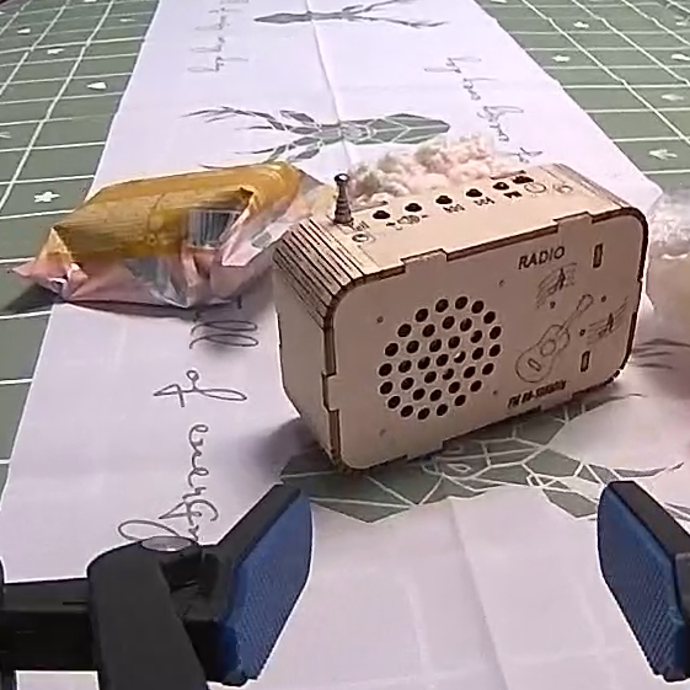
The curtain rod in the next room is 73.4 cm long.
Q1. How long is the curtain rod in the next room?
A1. The curtain rod in the next room is 73.4 cm long.

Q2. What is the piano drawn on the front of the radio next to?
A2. The drawing on the front of the radio is a guitar, not a piano, and it is next to some music notes.

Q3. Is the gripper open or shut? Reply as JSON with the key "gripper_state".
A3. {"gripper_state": "open"}

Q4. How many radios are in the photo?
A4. There is one radio in the photo.

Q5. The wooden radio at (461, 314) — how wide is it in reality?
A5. About 78 millimeters.

